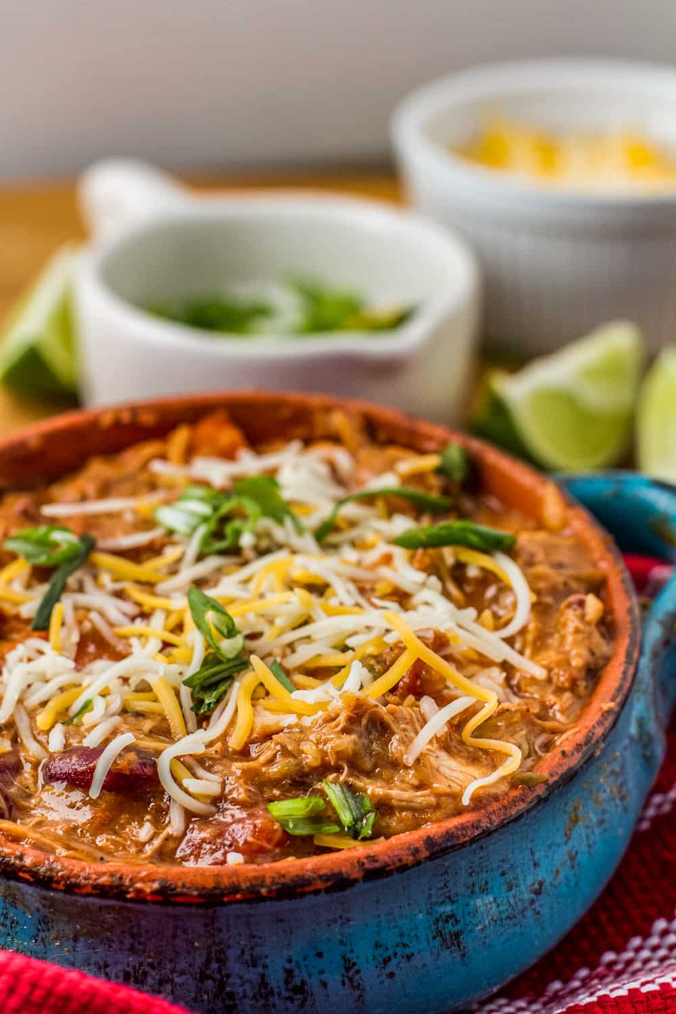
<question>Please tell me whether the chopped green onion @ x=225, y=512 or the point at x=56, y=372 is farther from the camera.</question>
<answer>the point at x=56, y=372</answer>
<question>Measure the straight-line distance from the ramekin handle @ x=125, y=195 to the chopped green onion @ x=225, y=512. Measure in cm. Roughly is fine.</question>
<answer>16 centimetres</answer>
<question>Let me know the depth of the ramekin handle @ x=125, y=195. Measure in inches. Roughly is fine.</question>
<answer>18 inches</answer>
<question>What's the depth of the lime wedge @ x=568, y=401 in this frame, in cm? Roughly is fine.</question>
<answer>40 centimetres</answer>
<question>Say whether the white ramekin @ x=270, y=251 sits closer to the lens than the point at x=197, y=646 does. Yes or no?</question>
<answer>no</answer>
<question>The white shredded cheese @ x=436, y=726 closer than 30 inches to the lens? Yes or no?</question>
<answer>yes</answer>
